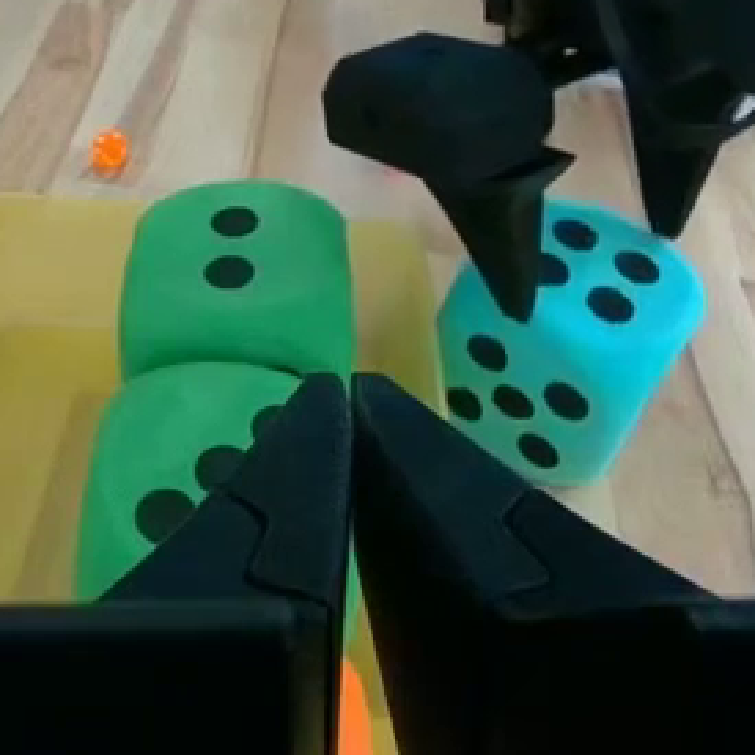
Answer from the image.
Moving the center of a region of interest from the green die at (240, 267) over to the teal die at (555, 374), is the horizontal move to the right or left? -> right
If the image were flipped only top to bottom, which side of the green die at (240, 267) would the teal die at (555, 374) be on, right or left? -> right
